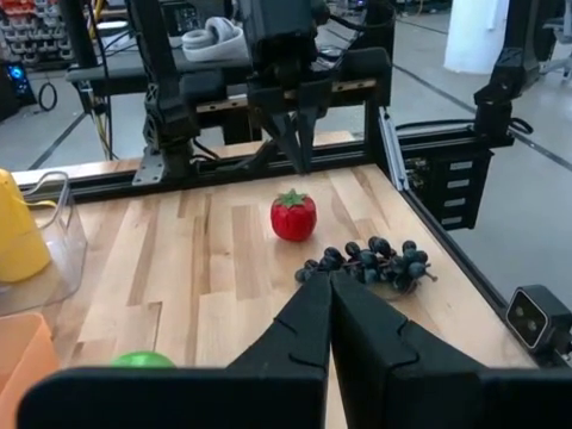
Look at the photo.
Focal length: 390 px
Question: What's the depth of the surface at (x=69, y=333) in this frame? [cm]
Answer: 43.2 cm

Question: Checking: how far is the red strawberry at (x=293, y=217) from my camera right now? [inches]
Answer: 20.0 in

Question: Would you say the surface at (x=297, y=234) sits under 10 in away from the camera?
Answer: no

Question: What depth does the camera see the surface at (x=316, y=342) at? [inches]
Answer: 2.6 in

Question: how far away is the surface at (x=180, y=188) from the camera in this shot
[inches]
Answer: 27.5 in

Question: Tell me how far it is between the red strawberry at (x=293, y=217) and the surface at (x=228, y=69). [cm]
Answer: 58.7 cm

